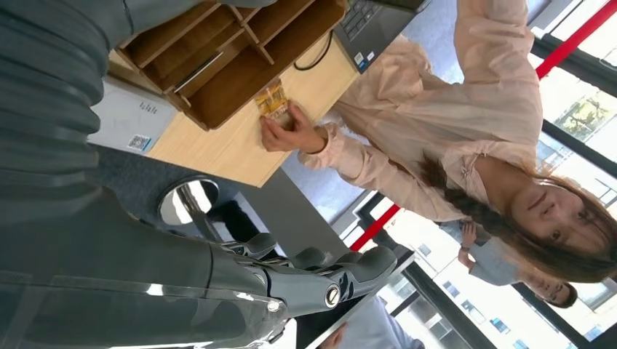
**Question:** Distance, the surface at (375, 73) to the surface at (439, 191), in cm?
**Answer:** ~44.1 centimeters

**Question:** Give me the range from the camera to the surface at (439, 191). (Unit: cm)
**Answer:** ~104.6 centimeters

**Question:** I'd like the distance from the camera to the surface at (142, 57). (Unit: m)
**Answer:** ~0.334 meters

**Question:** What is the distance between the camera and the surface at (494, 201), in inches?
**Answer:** ~37.9 inches

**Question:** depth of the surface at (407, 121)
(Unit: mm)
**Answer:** ~1066 millimeters

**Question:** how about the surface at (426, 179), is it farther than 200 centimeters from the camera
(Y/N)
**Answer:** N

